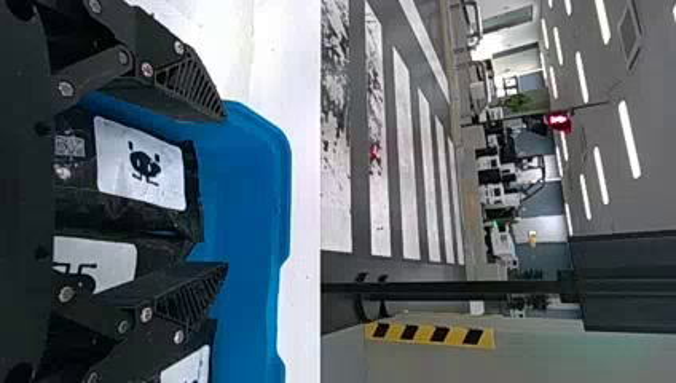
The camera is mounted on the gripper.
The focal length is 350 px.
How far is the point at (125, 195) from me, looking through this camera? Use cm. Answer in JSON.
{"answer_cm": 22.9}
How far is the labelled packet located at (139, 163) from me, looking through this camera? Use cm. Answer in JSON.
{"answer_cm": 24.1}
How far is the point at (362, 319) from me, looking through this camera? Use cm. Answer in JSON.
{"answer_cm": 228.4}
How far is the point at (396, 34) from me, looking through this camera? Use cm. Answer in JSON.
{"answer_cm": 392.8}
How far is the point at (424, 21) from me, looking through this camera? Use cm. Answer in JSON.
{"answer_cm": 554.3}
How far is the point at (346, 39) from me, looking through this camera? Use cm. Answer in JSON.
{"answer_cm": 264.3}
